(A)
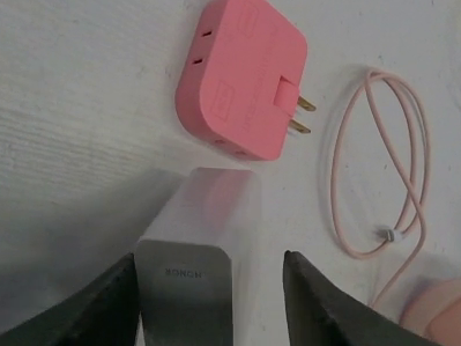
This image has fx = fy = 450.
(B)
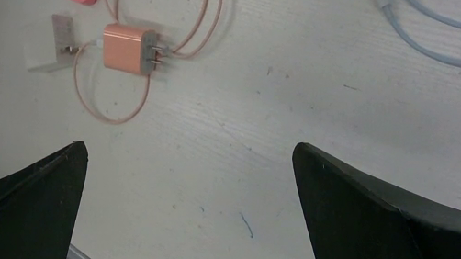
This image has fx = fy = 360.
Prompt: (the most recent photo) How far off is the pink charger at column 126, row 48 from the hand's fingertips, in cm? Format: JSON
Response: {"result_cm": 19.8}

